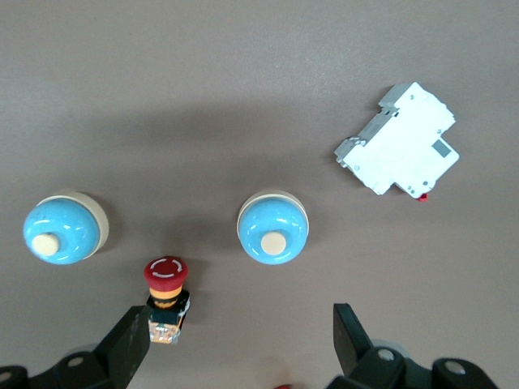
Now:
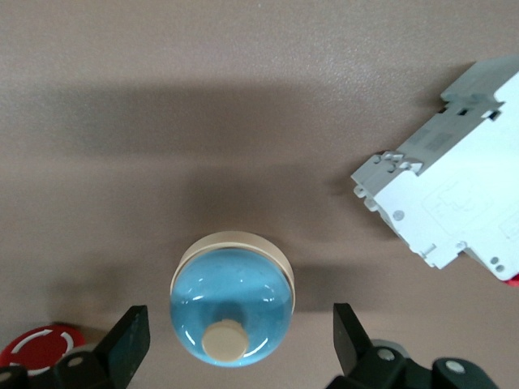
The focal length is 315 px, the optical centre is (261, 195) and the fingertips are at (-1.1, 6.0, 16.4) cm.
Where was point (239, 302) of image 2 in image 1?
[278, 225]
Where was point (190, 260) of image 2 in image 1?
[247, 207]
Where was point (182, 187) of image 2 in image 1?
[237, 167]
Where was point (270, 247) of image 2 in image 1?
[292, 196]
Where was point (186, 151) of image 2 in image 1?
[232, 146]
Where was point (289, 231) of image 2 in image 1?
[302, 187]
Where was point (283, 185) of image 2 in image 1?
[296, 161]
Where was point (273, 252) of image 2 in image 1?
[294, 198]
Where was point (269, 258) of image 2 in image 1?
[292, 201]
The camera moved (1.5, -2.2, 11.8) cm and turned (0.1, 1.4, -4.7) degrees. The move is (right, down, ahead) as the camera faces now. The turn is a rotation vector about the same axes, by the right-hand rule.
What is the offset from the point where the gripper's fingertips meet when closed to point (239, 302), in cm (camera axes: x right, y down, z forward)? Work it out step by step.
In image 1: (278, 225)
Lens distortion: small
Without the rotation = (278, 225) rotated by (-0.1, -1.4, 4.7) degrees = (268, 227)
Shift in y = 227 - 302 = -75 px
Pixels from centre = 227 - 195 = 32 px
Depth = (focal length × move down - pixels from centre × move ahead) / shift = (315 × (-2.2) - 32 × 11.8) / (-75) = (-693 - 377.6) / (-75) = -1070.6 / (-75) = 14.3 cm
Right of the camera = (x - centre x) × depth / focal length = (239 - 261) × 14.3 / 315 = -1.0 cm
Down from the camera = (y - centre y) × depth / focal length = (302 - 195) × 14.3 / 315 = 4.9 cm
From the fingertips = (right, down, depth) - fingertips = (-1.0, 4.9, 14.3) - (-1.1, 6.0, 16.4) = (0.1, -1.1, -2.1) cm
Between the fingers? maybe
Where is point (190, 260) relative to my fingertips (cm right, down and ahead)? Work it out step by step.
In image 1: (247, 207)
Lens distortion: small
Without the rotation = (247, 207) rotated by (-0.1, -1.4, 4.7) degrees = (238, 206)
Shift in y = 206 - 260 = -54 px
Pixels from centre = 206 - 195 = 11 px
Depth = (focal length × move down - pixels from centre × move ahead) / shift = (315 × (-2.2) - 11 × 11.8) / (-54) = (-693 - 129.8) / (-54) = -822.8 / (-54) = 15.2 cm
Right of the camera = (x - centre x) × depth / focal length = (190 - 261) × 15.2 / 315 = -3.4 cm
Down from the camera = (y - centre y) × depth / focal length = (260 - 195) × 15.2 / 315 = 3.1 cm
From the fingertips = (right, down, depth) - fingertips = (-3.4, 3.1, 15.2) - (-1.1, 6.0, 16.4) = (-2.3, -2.9, -1.2) cm
Between the fingers? no
